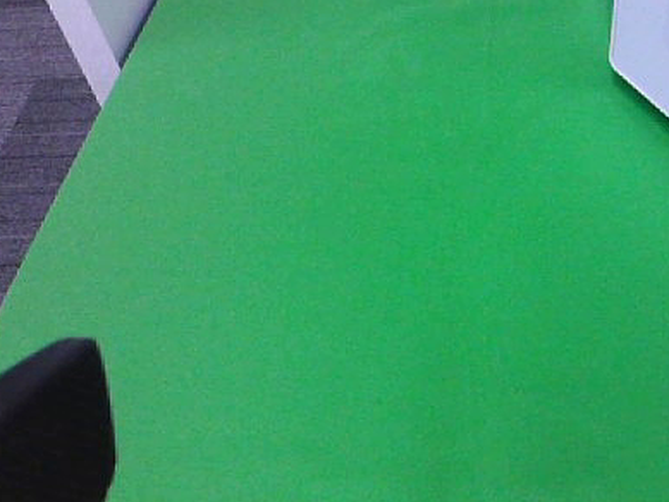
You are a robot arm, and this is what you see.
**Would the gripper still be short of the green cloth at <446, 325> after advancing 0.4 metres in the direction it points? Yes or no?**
no

